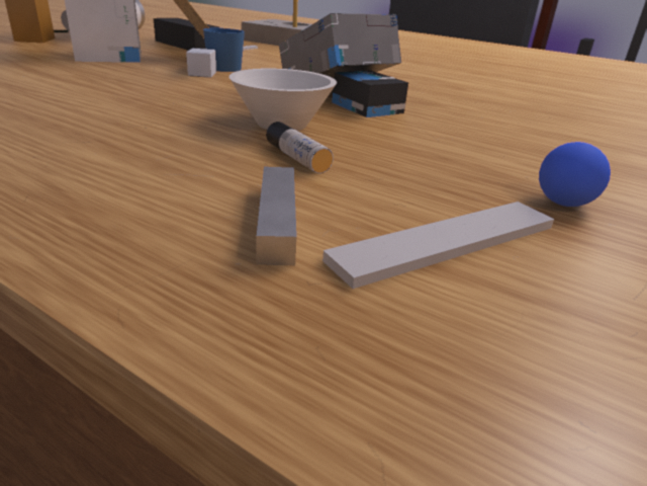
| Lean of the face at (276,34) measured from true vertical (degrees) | 0 degrees |
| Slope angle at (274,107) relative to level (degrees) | 59 degrees |
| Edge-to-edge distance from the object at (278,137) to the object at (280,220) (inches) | 1.2 in |
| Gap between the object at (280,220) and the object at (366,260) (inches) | 0.5 in |
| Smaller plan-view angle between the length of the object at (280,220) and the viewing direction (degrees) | 6 degrees |
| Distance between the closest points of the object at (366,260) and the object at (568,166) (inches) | 0.8 in |
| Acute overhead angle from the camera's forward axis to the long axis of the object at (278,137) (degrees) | 35 degrees |
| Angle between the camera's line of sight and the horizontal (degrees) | 29 degrees |
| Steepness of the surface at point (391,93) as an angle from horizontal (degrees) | 90 degrees |
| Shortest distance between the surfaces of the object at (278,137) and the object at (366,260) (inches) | 3.8 in |
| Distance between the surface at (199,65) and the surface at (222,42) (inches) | 1.9 in |
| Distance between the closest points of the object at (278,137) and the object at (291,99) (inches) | 0.8 in |
